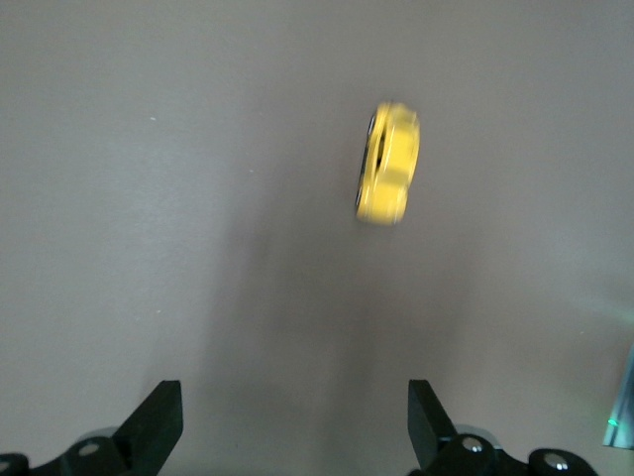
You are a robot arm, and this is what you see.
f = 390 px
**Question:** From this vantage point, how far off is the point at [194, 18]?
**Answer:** I'd estimate 32.9 cm.

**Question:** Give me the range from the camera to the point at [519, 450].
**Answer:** I'd estimate 45.3 cm.

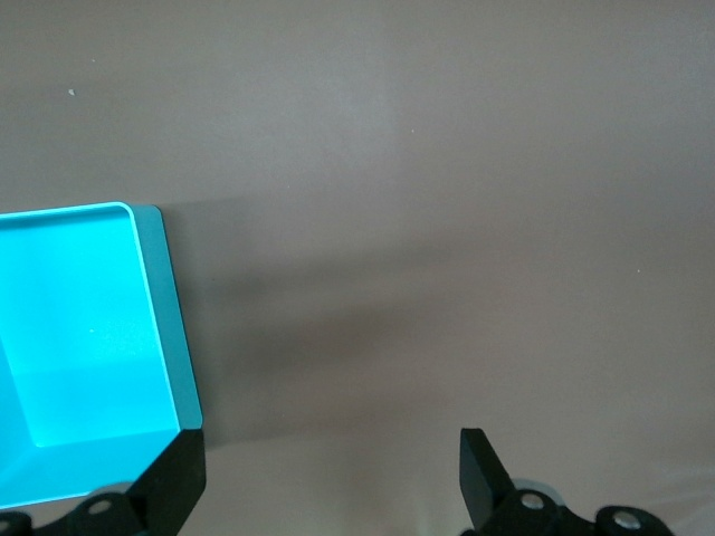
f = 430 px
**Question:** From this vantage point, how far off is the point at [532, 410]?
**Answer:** I'd estimate 63.4 cm.

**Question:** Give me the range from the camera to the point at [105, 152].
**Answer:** I'd estimate 50.8 cm.

